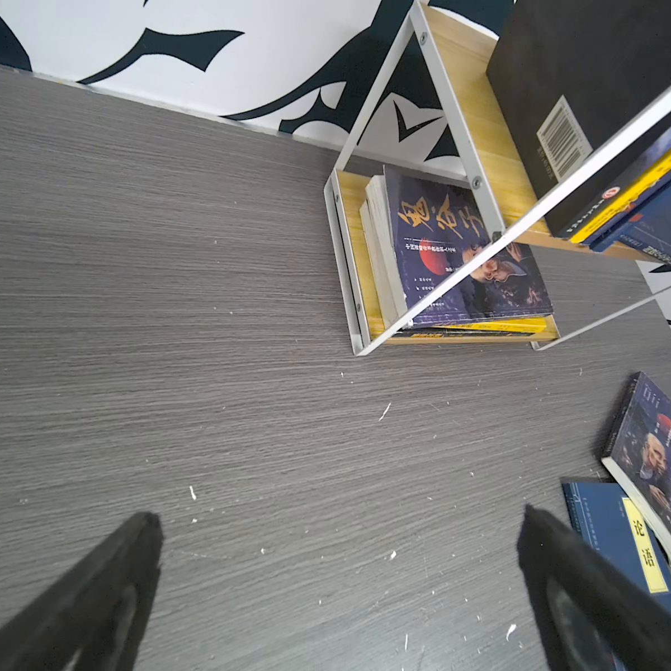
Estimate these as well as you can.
Please estimate the fingertips' distance from the navy book at (438, 227). Roughly is fine.
34 centimetres
